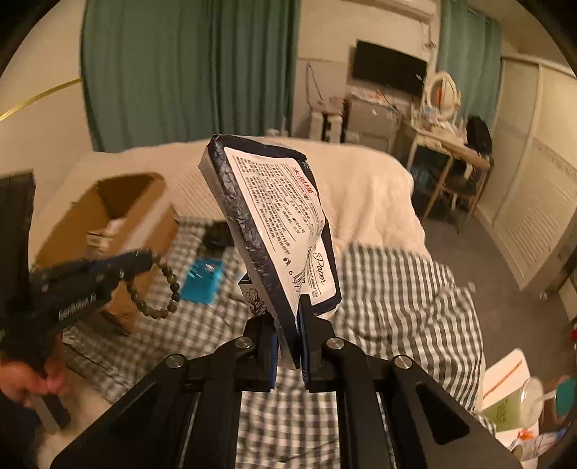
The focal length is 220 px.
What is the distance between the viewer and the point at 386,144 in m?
1.743

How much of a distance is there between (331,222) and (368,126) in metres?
1.597

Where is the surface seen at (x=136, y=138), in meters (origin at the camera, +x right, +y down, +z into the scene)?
(-1.022, -0.697, 1.125)

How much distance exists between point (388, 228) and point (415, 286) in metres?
0.164

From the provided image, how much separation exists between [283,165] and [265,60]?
91.63 inches

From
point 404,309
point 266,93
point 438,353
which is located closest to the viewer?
point 438,353

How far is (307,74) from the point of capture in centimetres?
169.6

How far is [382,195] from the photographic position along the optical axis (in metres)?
0.535

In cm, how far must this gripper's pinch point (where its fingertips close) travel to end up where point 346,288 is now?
26.6

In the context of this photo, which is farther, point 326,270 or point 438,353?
point 438,353

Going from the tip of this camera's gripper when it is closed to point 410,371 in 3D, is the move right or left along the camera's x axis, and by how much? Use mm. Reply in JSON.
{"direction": "right", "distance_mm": 41}

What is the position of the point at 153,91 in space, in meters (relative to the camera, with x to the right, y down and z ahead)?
(-0.968, -1.082, 1.104)

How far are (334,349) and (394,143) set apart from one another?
226.3 cm

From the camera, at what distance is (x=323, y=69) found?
163.4 centimetres

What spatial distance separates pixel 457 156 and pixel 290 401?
1.700 m

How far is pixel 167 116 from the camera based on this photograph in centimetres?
137.4

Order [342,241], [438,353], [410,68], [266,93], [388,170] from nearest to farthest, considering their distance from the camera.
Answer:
[438,353] → [342,241] → [388,170] → [410,68] → [266,93]

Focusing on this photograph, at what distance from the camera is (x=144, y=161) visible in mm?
613

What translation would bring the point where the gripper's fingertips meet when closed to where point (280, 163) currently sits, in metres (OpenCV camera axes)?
(-0.006, -0.085, 0.003)

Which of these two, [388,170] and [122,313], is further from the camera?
[388,170]

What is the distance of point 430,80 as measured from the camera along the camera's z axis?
4.513 feet

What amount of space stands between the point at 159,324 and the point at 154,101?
1.621 meters

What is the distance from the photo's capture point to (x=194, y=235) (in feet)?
1.478

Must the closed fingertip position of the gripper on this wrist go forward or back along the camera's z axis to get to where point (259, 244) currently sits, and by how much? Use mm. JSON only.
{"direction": "back", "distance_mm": 32}

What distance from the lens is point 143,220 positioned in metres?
0.317

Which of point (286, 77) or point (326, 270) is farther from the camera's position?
point (286, 77)

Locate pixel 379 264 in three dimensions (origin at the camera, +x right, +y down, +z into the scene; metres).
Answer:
(0.175, 0.044, 0.402)
